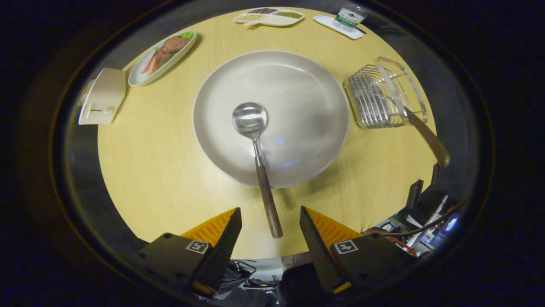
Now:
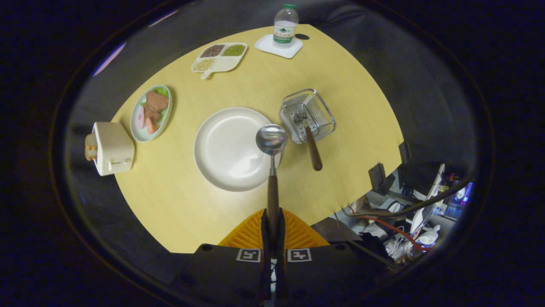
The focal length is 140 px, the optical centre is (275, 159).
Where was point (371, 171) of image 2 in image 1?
[413, 186]
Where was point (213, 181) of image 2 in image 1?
[210, 151]
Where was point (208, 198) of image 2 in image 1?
[194, 182]
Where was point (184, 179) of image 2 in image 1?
[166, 145]
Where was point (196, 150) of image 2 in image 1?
[199, 100]
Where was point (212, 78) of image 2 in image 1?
[256, 29]
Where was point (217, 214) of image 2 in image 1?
[202, 210]
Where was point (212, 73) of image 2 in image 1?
[258, 24]
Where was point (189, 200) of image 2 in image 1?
[166, 179]
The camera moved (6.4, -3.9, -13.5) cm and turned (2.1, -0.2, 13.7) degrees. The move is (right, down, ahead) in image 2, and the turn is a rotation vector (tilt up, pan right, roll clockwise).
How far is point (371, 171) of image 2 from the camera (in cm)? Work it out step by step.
Same point in image 1: (413, 186)
Lens distortion: too large to triangulate
Depth ≈ 33.6 cm
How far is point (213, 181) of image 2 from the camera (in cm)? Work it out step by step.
Same point in image 1: (210, 151)
Lens distortion: small
With the camera's turn undone = (210, 151) rotated by (-2.1, 0.2, -13.7) degrees = (211, 172)
Disparity in y = 172 − 181 = -9 px, too small to triangulate
Depth ≈ 30.6 cm
